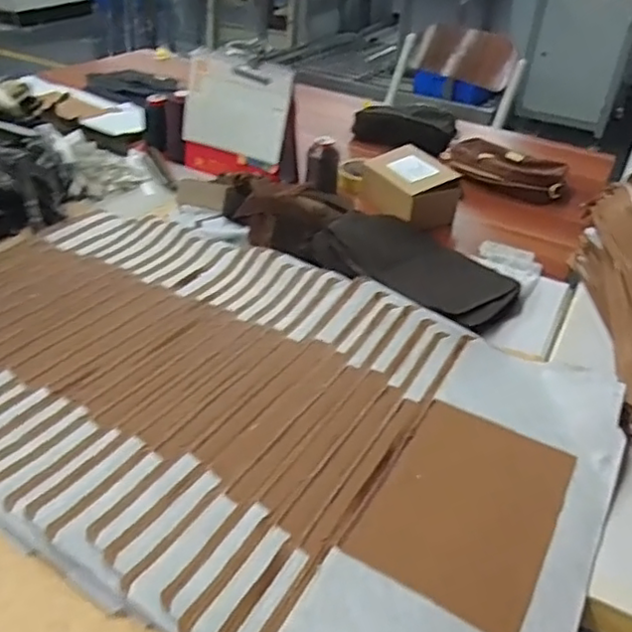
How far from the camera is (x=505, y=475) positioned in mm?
551

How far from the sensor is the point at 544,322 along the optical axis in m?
0.77

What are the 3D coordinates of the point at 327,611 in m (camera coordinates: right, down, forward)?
(0.008, 0.202, 0.444)

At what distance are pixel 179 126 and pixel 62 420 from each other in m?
0.59

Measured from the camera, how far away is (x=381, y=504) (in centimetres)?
52.4

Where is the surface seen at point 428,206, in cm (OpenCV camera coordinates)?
(16.0, -15.5, 91.9)

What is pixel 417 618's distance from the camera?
0.44m

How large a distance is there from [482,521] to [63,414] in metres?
0.37

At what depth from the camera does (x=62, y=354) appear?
642mm

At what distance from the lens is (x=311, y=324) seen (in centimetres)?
70.5

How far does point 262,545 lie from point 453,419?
0.727 feet

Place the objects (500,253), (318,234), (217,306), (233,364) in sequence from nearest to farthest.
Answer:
(233,364) < (217,306) < (318,234) < (500,253)

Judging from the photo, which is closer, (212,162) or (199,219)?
(199,219)

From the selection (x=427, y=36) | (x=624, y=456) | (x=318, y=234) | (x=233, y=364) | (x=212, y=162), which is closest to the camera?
(x=624, y=456)

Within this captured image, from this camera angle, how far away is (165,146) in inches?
40.80

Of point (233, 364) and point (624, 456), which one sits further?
point (233, 364)

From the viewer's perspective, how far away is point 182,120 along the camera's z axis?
1.01 meters

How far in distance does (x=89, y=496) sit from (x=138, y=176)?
0.59m

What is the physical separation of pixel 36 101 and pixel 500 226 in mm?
769

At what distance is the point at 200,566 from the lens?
0.46 m

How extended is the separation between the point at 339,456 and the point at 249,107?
593 millimetres

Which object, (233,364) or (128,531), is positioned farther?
(233,364)

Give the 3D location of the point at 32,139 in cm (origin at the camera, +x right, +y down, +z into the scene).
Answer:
(-40.3, -25.0, 92.1)
